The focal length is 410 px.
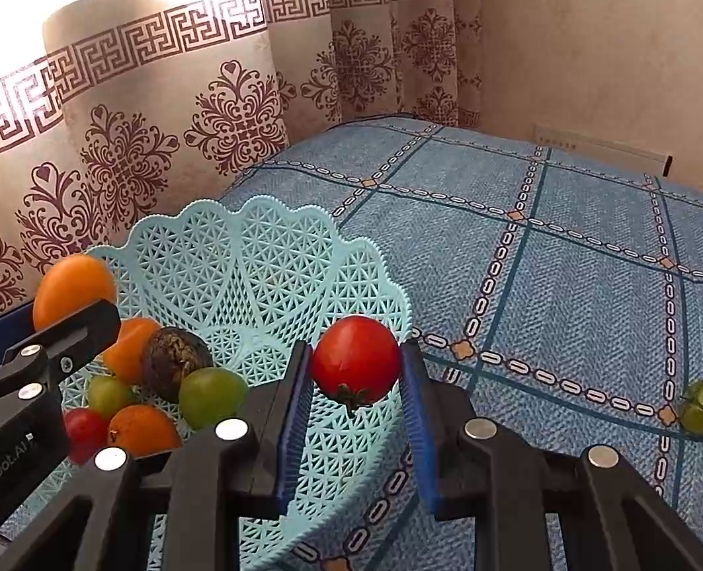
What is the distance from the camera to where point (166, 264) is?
0.805 ft

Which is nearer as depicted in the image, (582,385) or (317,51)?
(582,385)

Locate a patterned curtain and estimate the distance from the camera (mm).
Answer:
(128, 156), 365 mm

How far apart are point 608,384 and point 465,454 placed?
0.160 meters

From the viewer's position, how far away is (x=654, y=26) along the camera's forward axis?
638 mm

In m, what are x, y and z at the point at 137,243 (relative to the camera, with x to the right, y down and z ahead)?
(-0.138, -0.025, 0.237)

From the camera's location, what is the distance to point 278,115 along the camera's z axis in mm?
406

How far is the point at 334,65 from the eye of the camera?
46.8 cm

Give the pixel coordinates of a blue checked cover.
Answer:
(590, 275)

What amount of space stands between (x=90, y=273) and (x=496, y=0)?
3.651 ft

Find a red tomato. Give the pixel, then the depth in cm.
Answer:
[85,432], 15.4 cm

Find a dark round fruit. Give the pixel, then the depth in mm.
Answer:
(175, 353), 187 mm

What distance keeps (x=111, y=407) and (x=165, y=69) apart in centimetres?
33.0

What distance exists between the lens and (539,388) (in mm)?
190

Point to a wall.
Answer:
(690, 10)

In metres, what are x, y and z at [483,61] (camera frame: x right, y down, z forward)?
(0.366, -0.611, 0.963)

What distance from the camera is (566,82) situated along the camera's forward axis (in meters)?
0.880

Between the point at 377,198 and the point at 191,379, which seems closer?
the point at 191,379

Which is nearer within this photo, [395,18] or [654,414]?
[654,414]

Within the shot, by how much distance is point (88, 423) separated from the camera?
0.517 ft

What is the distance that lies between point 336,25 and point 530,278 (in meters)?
0.477

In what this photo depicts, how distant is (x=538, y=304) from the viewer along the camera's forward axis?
0.226 metres
